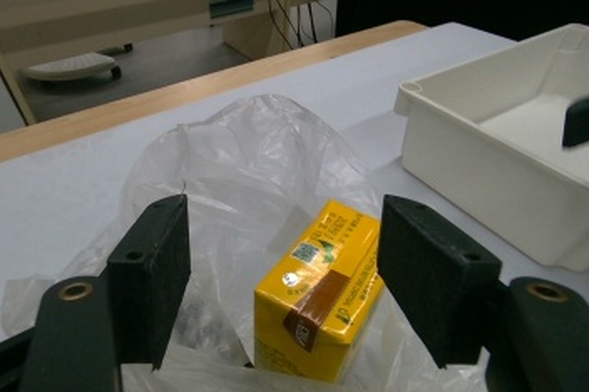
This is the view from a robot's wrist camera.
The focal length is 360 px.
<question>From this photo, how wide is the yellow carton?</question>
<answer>around 3.9 centimetres</answer>
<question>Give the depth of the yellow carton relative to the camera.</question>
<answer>around 13.9 centimetres</answer>
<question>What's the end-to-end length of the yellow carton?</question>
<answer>around 7.9 centimetres</answer>
